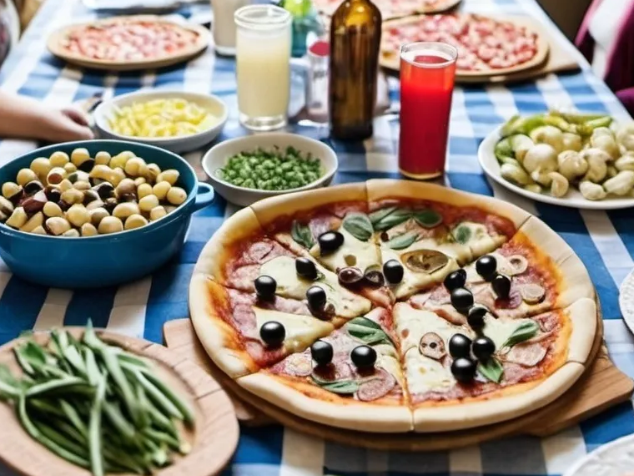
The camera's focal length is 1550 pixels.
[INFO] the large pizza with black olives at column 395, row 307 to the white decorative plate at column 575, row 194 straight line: 31 cm.
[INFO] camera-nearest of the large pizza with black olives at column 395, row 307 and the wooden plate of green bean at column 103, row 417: The wooden plate of green bean.
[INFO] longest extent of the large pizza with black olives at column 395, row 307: 38 cm.
